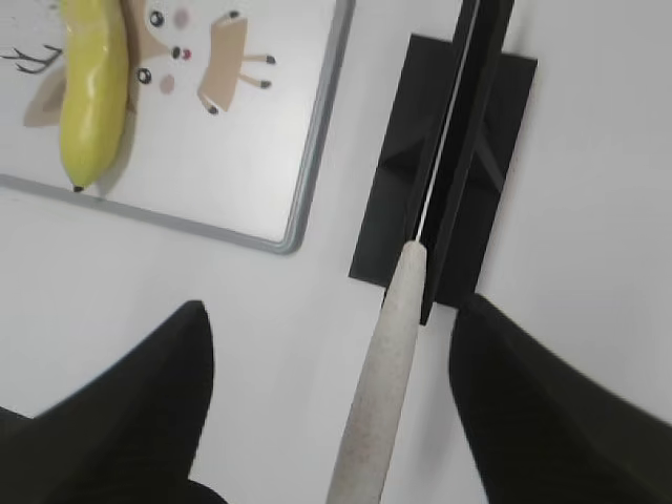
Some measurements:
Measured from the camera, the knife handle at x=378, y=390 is 7.3 inches away.
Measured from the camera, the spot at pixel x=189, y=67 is 13.6 inches away.
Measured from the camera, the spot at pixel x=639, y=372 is 12.1 inches away.
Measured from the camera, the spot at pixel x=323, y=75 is 13.0 inches away.
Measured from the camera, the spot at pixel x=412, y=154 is 10.3 inches away.
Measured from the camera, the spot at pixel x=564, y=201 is 12.3 inches away.
